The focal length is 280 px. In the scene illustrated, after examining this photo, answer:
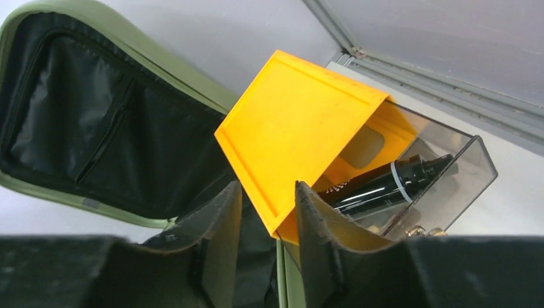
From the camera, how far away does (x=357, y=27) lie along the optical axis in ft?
1.934

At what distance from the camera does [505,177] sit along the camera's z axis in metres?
0.335

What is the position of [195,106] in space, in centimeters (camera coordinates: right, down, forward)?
(-11.8, -7.6, 44.0)

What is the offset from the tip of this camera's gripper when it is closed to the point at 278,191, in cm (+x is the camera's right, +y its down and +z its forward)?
(1.0, 2.0, 12.6)

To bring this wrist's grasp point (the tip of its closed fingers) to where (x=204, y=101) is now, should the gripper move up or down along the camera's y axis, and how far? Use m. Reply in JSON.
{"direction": "up", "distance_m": 0.099}

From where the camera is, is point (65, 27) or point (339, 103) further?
point (65, 27)

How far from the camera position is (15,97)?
0.407 meters

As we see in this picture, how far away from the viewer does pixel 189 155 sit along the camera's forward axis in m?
0.527

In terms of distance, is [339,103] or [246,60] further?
[246,60]

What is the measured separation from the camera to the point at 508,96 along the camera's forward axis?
40.5 cm

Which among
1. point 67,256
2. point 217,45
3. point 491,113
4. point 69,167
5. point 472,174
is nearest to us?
point 67,256

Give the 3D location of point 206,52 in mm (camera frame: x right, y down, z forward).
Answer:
(-139, -220, 596)

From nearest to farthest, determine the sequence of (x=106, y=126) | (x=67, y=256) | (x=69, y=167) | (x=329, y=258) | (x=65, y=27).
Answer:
(x=67, y=256) → (x=329, y=258) → (x=65, y=27) → (x=106, y=126) → (x=69, y=167)

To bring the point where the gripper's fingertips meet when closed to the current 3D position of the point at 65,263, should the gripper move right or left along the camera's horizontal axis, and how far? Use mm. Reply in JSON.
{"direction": "left", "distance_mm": 22}

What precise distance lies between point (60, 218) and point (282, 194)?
66.5cm

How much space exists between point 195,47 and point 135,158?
0.852 ft

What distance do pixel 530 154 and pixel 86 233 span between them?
0.899 m

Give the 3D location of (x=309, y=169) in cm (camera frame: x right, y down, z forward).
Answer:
(3.6, 1.4, 25.9)

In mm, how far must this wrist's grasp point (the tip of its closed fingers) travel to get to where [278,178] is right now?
136

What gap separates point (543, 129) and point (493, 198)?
0.115 meters

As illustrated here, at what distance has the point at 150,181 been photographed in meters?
0.576

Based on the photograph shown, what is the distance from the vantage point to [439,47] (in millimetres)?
430

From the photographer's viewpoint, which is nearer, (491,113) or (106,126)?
(491,113)

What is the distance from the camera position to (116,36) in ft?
1.161

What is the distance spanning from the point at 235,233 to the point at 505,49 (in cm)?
40.5

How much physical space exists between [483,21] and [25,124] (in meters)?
0.665

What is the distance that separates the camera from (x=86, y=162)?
520mm
